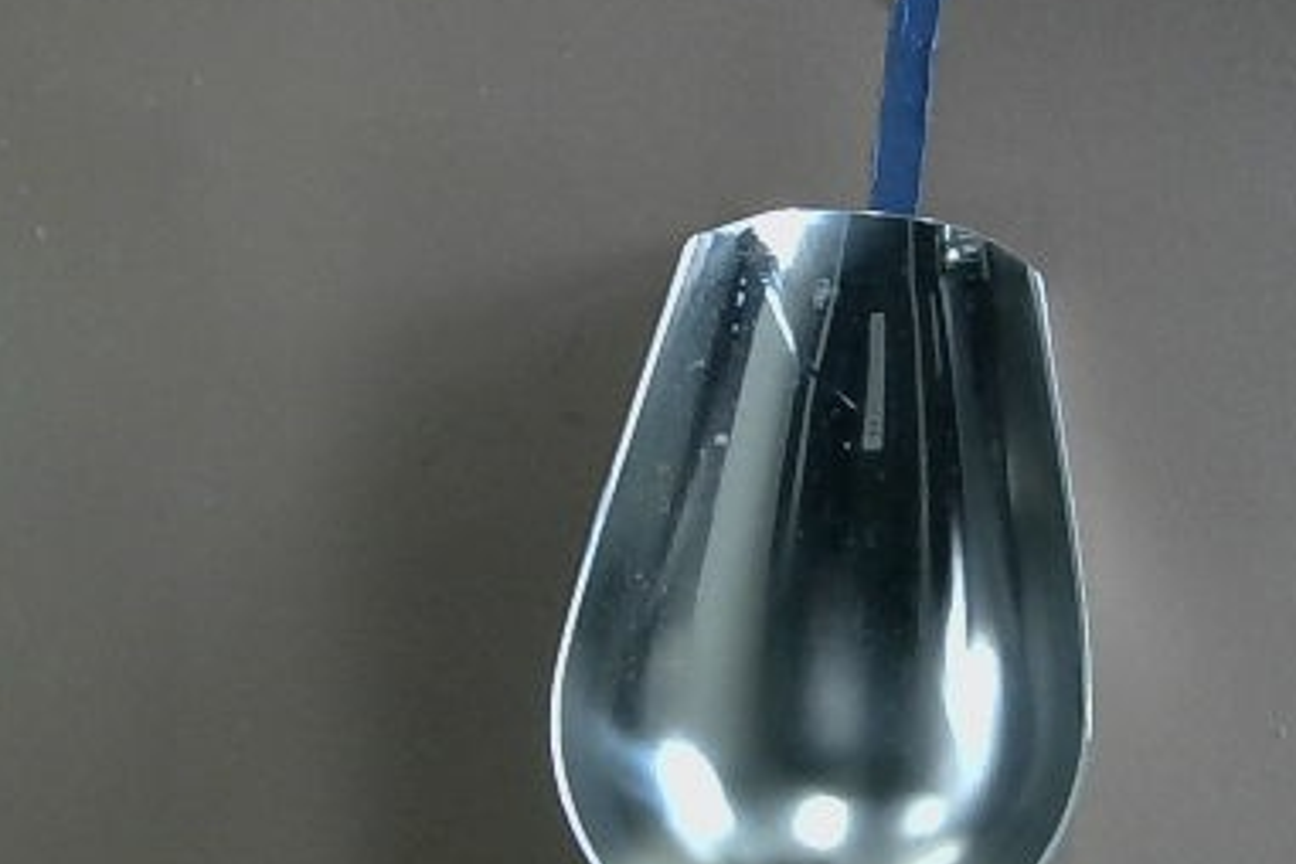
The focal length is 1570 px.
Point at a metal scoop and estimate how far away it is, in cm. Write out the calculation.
Pixel: (821, 644)
Opposite edges: (556, 733), (1086, 733)
Size in the image = 1086 − 556 = 530 px
True size ≈ 9.7 cm
Distance from the camera = focal length × true size ÷ size in the image = 1570 × 9.7 ÷ 530 = 28.7 cm
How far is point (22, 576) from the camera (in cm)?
34.1
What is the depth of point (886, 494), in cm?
30.3
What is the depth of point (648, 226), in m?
0.327
